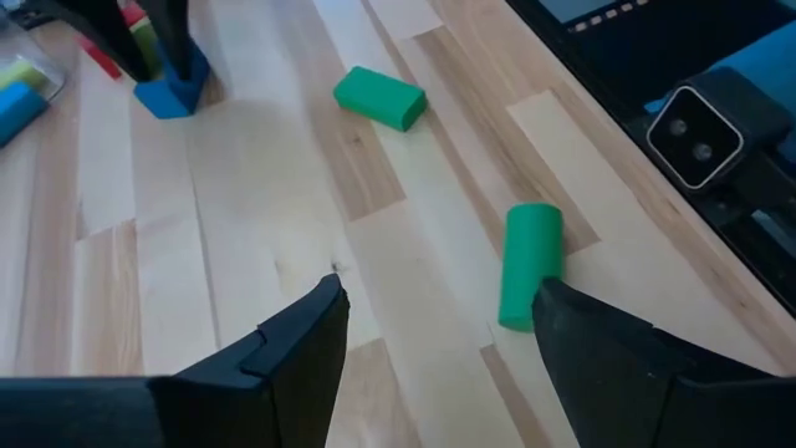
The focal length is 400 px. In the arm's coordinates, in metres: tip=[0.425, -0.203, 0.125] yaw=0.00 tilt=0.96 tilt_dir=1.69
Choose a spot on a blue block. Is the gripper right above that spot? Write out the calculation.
Blue block: pixel (23, 103)
Going straight down, the gripper lands at: (459, 388)
Gap right in the picture: about -0.340 m
Gap up in the picture: about 0.226 m
Picture right, in the arm's axes = (cos(yaw), sin(yaw)) = (cos(0.00), sin(0.00)) = (1.000, 0.000)
Picture up, in the arm's axes = (-sin(yaw), cos(yaw)) = (0.000, 1.000)
Move = gap right * picture right + gap up * picture up = -0.340 * (1.000, 0.000) + 0.226 * (0.000, 1.000) = (-0.340, 0.226) m
Target = tip + move = (0.425, -0.203) + (-0.340, 0.226) = (0.085, 0.023) m
Length of the move = sqrt((-0.340)^2 + 0.226^2) = 0.408 m
Lined up (within 0.02 m)? 0.408 >= 0.02, so no
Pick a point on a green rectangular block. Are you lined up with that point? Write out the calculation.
Green rectangular block: pixel (371, 93)
Going straight down, the gripper lands at: (459, 388)
Gap right in the picture: about -0.044 m
Gap up in the picture: about 0.187 m
Picture right, in the arm's axes = (cos(yaw), sin(yaw)) = (cos(0.00), sin(0.00)) = (1.000, 0.000)
Picture up, in the arm's axes = (-sin(yaw), cos(yaw)) = (0.000, 1.000)
Move = gap right * picture right + gap up * picture up = -0.044 * (1.000, 0.000) + 0.187 * (0.000, 1.000) = (-0.044, 0.187) m
Target = tip + move = (0.425, -0.203) + (-0.044, 0.187) = (0.381, -0.016) m
Length of the move = sqrt((-0.044)^2 + 0.187^2) = 0.192 m
Lined up (within 0.02 m)? 0.192 >= 0.02, so no
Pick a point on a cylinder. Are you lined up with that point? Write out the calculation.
Cylinder: pixel (535, 219)
Going straight down, the gripper lands at: (459, 388)
Gap right in the picture: about 0.045 m
Gap up in the picture: about 0.071 m
Picture right, in the arm's axes = (cos(yaw), sin(yaw)) = (cos(0.00), sin(0.00)) = (1.000, 0.000)
Picture up, in the arm's axes = (-sin(yaw), cos(yaw)) = (0.000, 1.000)
Move = gap right * picture right + gap up * picture up = 0.045 * (1.000, 0.000) + 0.071 * (0.000, 1.000) = (0.045, 0.071) m
Target = tip + move = (0.425, -0.203) + (0.045, 0.071) = (0.470, -0.132) m
Length of the move = sqrt(0.045^2 + 0.071^2) = 0.084 m
Lined up (within 0.02 m)? 0.084 >= 0.02, so no
